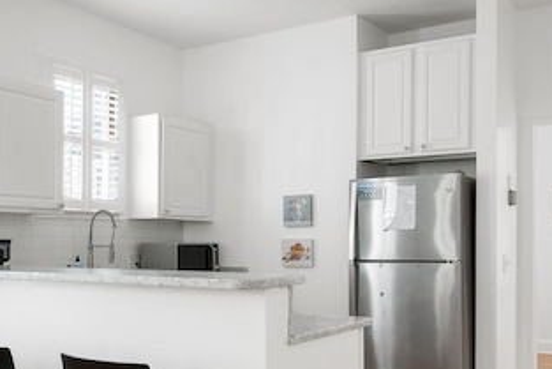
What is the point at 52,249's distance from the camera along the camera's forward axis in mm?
4512

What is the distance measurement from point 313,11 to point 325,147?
3.18 ft

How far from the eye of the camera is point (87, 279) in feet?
7.63

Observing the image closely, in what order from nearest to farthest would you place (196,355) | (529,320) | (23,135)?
(196,355) → (23,135) → (529,320)

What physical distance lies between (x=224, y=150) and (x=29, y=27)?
1.81m

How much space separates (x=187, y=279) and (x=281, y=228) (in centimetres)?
318

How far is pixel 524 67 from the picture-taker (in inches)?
195

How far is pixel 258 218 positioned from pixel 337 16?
5.30ft

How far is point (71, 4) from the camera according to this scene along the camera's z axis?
4.75 meters

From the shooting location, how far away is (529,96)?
492cm

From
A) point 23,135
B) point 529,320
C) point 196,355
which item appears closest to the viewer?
point 196,355

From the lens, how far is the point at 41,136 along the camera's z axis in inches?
162

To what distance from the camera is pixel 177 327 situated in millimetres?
2221

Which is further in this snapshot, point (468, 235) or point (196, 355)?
point (468, 235)

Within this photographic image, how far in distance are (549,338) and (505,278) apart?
3304 millimetres

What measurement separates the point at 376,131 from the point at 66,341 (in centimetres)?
304

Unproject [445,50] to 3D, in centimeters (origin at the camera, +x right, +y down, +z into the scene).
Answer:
(114, -90, 477)

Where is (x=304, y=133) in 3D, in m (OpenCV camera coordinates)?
(0.21, -0.38, 5.23)

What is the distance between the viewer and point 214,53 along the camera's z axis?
18.8 feet

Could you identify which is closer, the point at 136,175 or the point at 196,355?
the point at 196,355

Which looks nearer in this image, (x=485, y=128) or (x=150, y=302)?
(x=150, y=302)

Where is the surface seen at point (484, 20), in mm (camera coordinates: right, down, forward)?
(1339, -1049, 4587)

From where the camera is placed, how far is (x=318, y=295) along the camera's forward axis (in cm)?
503
